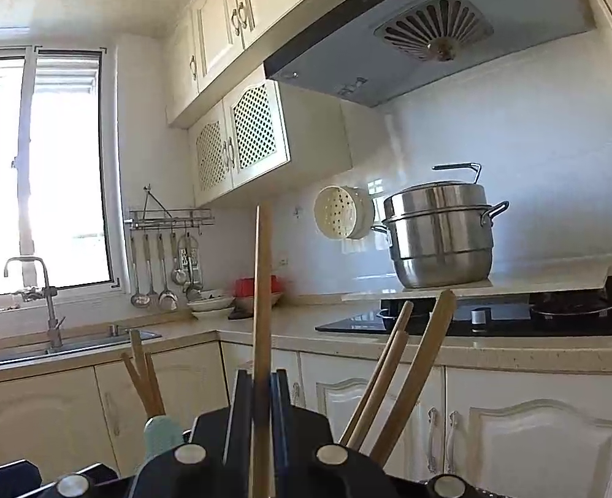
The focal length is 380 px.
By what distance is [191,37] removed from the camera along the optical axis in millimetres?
1555

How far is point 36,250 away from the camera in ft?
4.537

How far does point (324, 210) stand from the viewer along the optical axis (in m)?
1.558

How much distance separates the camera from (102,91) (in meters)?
1.653

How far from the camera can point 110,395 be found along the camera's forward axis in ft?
3.064

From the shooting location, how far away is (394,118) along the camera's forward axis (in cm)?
131.3

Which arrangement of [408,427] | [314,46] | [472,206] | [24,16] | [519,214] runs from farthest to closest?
1. [24,16]
2. [519,214]
3. [314,46]
4. [472,206]
5. [408,427]

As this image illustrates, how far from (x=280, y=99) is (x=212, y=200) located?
629 mm

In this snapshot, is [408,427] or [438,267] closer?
[408,427]

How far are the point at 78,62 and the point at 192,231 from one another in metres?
1.171

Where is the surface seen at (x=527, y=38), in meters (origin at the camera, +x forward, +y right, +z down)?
(0.852, 0.672, -0.633)

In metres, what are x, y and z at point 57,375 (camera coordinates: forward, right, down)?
(0.840, -0.681, 0.341)

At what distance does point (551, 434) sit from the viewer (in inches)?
17.87

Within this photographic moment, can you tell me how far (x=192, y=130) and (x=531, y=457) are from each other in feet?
6.271

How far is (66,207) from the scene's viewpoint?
1.509 m

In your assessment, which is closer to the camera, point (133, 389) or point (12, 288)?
point (133, 389)

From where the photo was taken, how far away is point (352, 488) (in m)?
0.064

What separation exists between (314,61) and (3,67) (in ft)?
5.388

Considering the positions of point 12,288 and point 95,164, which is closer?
point 12,288

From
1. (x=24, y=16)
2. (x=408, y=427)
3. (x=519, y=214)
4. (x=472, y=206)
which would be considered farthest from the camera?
(x=24, y=16)

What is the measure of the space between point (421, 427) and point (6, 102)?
210.7 centimetres

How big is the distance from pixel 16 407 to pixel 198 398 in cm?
58.7

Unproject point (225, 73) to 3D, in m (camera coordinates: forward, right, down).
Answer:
(1.382, -0.303, -0.711)
